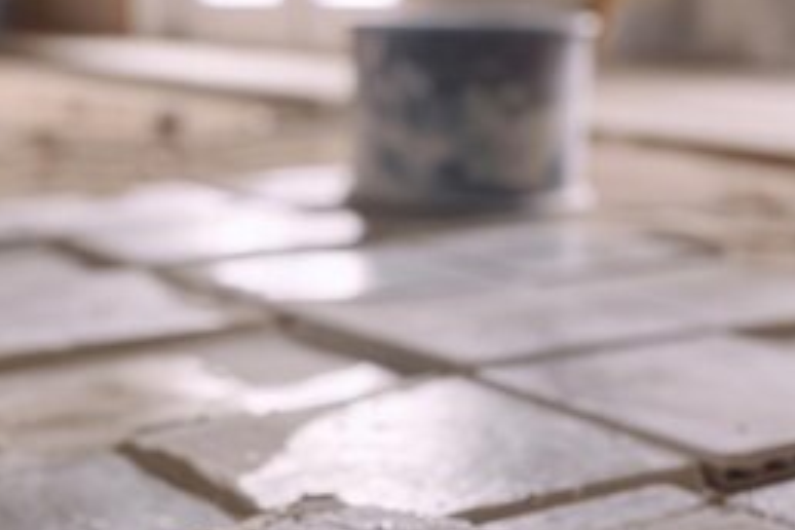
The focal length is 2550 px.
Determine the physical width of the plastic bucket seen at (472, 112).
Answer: 0.7 ft.
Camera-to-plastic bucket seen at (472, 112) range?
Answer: 7.3 ft.
